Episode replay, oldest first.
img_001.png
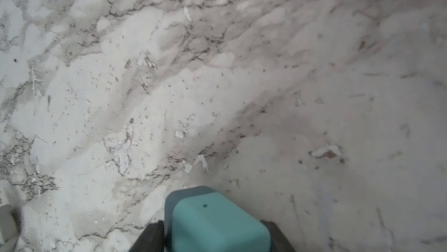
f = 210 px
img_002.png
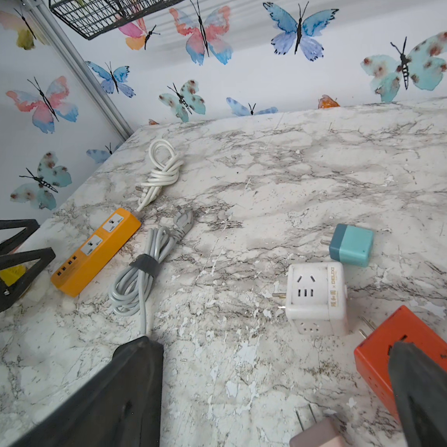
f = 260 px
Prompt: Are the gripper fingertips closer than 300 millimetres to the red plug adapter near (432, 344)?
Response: yes

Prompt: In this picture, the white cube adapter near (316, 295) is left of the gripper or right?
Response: right

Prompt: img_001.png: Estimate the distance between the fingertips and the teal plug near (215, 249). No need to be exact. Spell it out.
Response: thirty-one millimetres

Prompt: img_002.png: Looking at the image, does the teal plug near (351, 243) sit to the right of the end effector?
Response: yes

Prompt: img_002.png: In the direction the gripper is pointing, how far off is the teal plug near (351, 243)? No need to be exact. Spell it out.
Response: two hundred six millimetres

